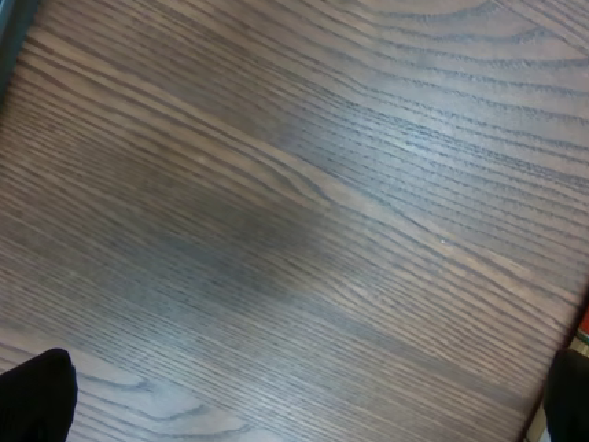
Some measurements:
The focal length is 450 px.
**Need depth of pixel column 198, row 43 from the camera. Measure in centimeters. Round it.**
around 24 centimeters

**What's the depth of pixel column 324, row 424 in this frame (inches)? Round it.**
around 11 inches

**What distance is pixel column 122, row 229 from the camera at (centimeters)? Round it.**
around 26 centimeters

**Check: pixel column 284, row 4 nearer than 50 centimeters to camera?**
yes

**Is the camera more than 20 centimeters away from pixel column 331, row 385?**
yes

